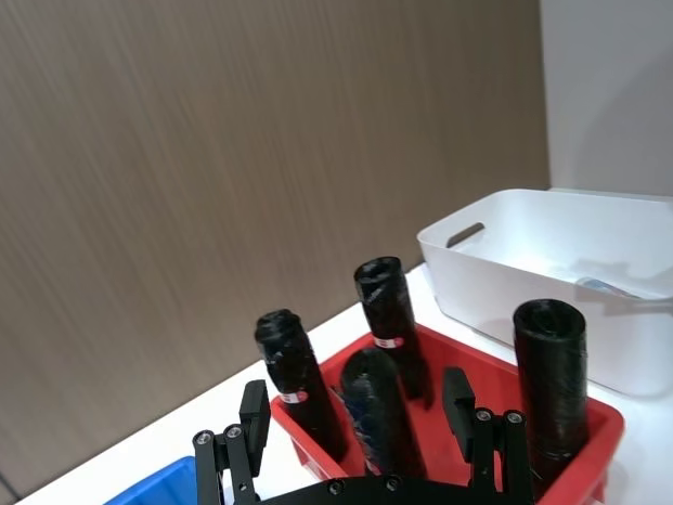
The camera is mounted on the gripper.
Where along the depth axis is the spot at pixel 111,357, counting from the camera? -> Approximately 49.4 cm.
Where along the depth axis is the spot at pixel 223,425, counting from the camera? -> Approximately 50.1 cm.
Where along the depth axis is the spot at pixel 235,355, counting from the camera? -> Approximately 58.2 cm.
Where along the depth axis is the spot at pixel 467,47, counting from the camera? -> Approximately 68.9 cm.
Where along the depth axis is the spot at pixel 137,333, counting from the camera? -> Approximately 50.6 cm.
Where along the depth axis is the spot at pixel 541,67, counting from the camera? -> Approximately 79.5 cm.
